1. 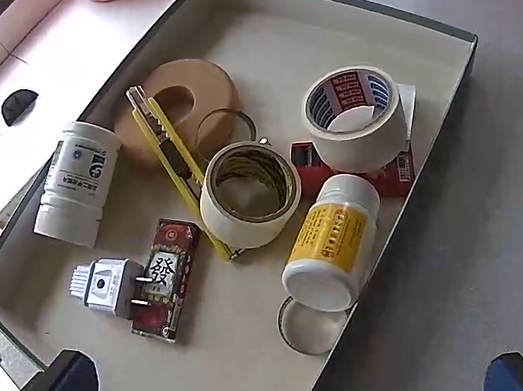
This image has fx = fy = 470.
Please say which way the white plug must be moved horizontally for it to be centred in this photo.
Right
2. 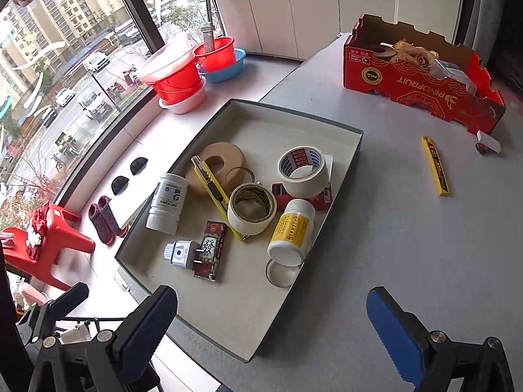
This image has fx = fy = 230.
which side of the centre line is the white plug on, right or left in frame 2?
Left
